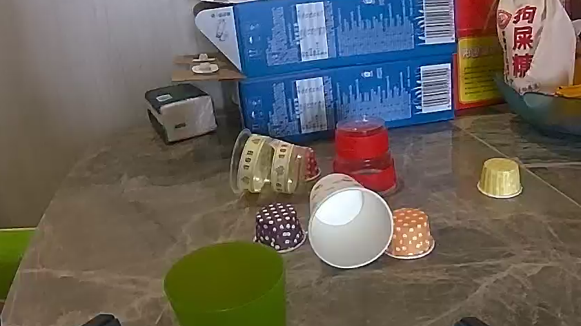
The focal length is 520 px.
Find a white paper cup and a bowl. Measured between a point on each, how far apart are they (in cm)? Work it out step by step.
White paper cup: at (349, 216), depth ≈ 42.1 cm
Bowl: at (560, 117), depth ≈ 57.3 cm
Difference in the image plane ≈ 31.1 cm
Depth difference = 57.3 - 42.1 = 15.2 cm
Straight-line distance = √(difference in the image plane² + depth difference²) = √(31.1² + 15.2²) = 34.6 cm
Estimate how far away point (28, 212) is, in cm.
94.3
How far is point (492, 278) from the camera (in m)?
0.393
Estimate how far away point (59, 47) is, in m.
0.833
